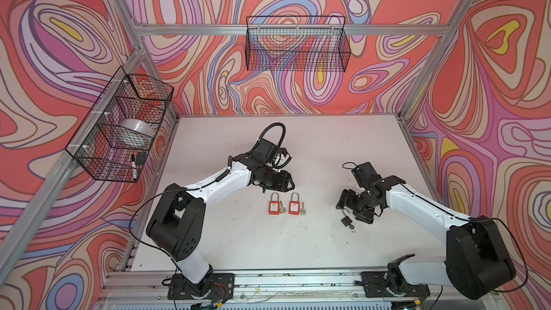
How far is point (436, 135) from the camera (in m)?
1.02
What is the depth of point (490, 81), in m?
0.76
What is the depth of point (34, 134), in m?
0.55
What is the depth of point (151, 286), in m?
0.75
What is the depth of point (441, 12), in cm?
91.0
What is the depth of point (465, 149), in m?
0.86
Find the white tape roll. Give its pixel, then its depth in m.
(131, 132), 0.704 m
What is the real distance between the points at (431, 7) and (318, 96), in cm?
56.1
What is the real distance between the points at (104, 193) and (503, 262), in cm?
102.8
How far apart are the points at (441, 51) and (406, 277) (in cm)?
88.3
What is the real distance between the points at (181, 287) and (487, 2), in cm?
134.2
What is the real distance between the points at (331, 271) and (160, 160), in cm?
85.8
